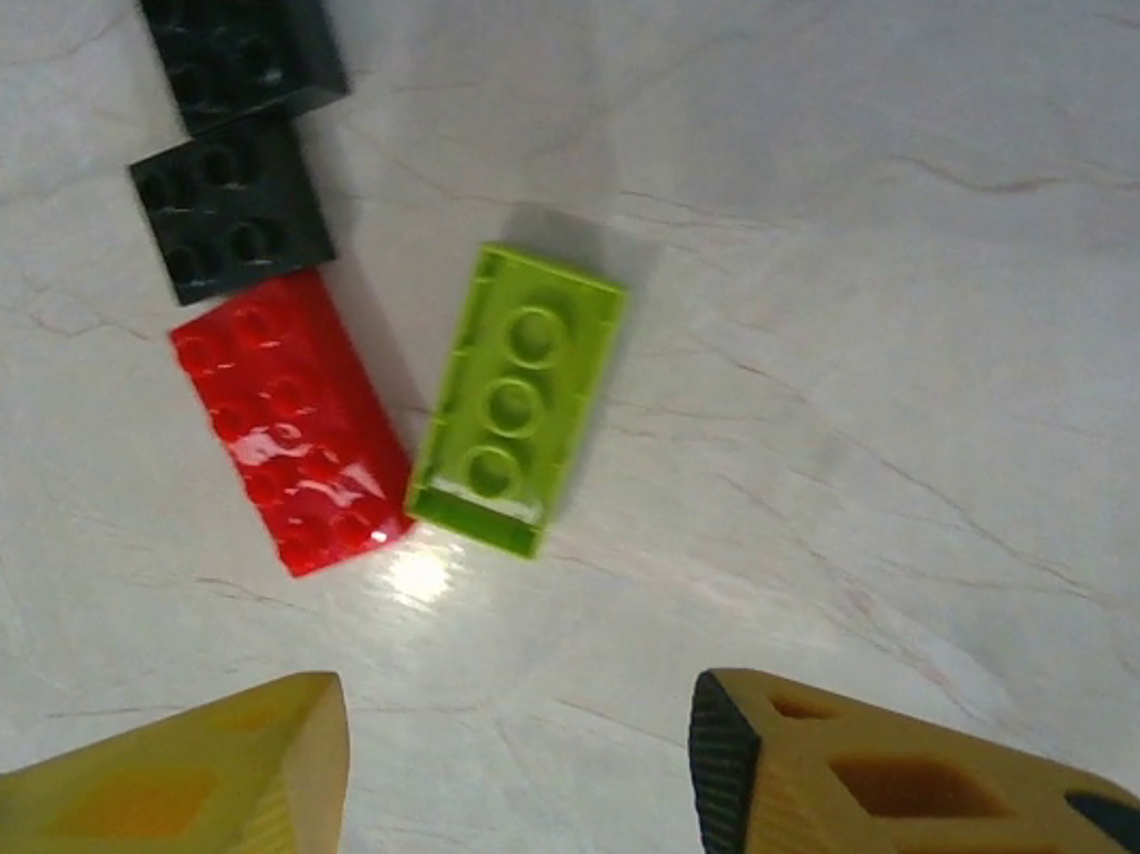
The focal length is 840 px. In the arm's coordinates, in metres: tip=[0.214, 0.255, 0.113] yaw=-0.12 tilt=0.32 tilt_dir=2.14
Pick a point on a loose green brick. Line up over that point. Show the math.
Loose green brick: pixel (517, 398)
Where the gripper would land: (610, 462)
Error right in the image ~ -0.019 m
Error up in the image ~ 0.016 m
Image right, in the arm's axes = (cos(yaw), sin(yaw)) = (cos(-0.12), sin(-0.12)) = (0.993, -0.120)
Image up, in the arm's axes = (-sin(yaw), cos(yaw)) = (0.120, 0.993)
Move = error right * image right + error up * image up = -0.019 * (0.993, -0.120) + 0.016 * (0.120, 0.993) = (-0.017, 0.018) m
New position = tip + move = (0.214, 0.255) + (-0.017, 0.018) = (0.197, 0.273) m
Distance to move = sqrt((-0.017)**2 + 0.018**2) = 0.025 m
Lined up already (within 0.02 m)? 0.025 >= 0.02, so no
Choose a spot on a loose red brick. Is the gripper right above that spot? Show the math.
Loose red brick: pixel (289, 419)
Where the gripper would land: (610, 462)
Error right in the image ~ -0.068 m
Error up in the image ~ 0.012 m
Image right, in the arm's axes = (cos(yaw), sin(yaw)) = (cos(-0.12), sin(-0.12)) = (0.993, -0.120)
Image up, in the arm's axes = (-sin(yaw), cos(yaw)) = (0.120, 0.993)
Move = error right * image right + error up * image up = -0.068 * (0.993, -0.120) + 0.012 * (0.120, 0.993) = (-0.066, 0.020) m
New position = tip + move = (0.214, 0.255) + (-0.066, 0.020) = (0.148, 0.275) m
Distance to move = sqrt((-0.066)**2 + 0.020**2) = 0.069 m
Lined up (within 0.02 m)? 0.069 >= 0.02, so no
